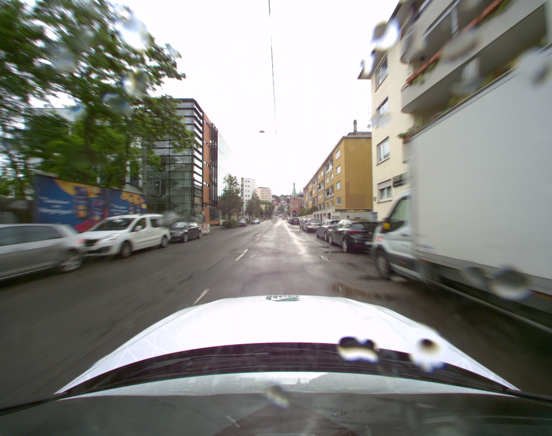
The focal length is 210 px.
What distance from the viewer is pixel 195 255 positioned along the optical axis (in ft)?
27.1

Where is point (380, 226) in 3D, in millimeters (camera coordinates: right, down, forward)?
(2524, 248, 5178)

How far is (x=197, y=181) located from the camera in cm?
3014

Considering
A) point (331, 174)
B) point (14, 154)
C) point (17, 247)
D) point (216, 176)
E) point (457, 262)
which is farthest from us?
point (331, 174)

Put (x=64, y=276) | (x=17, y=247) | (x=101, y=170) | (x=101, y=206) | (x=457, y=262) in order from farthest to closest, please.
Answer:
1. (x=101, y=170)
2. (x=101, y=206)
3. (x=64, y=276)
4. (x=17, y=247)
5. (x=457, y=262)

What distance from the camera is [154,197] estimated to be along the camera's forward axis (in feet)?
90.7

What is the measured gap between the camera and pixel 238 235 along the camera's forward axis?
665 inches

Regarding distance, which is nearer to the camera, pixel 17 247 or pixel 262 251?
pixel 17 247

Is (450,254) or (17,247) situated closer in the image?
(450,254)

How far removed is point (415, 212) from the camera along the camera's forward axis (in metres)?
3.82

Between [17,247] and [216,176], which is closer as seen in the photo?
[17,247]

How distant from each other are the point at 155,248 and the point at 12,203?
17.5 ft

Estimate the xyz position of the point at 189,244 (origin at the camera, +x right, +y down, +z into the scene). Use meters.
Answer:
(-4.99, 1.52, 11.44)

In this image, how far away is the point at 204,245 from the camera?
11.1 meters

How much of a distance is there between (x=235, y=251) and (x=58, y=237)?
5462 millimetres

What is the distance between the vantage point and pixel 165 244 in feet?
35.9

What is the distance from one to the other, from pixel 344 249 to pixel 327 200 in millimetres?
39016

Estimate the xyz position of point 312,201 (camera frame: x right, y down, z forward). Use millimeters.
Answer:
(10573, -4851, 67242)

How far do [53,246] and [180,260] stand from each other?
320 cm

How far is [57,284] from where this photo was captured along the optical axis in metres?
4.78

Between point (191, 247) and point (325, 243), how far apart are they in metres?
7.22

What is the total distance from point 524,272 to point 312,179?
66.2 m

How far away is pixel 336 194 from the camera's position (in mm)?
38534
